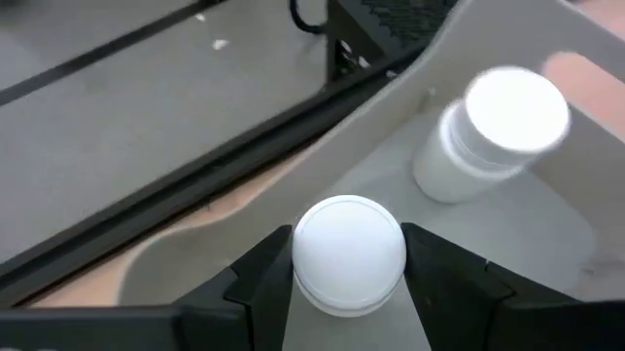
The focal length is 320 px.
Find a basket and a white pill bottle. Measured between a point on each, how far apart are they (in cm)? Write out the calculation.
Basket: at (547, 224), depth ≈ 17.2 cm
White pill bottle: at (349, 255), depth ≈ 10.2 cm
Difference across the image ≈ 11.6 cm
Depth difference = 17.2 - 10.2 = 7.0 cm
Distance = √(difference across the image² + depth difference²) = √(11.6² + 7.0²) = 13.5 cm
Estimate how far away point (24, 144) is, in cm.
114.1
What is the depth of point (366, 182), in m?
0.181
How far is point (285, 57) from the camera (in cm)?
123.7
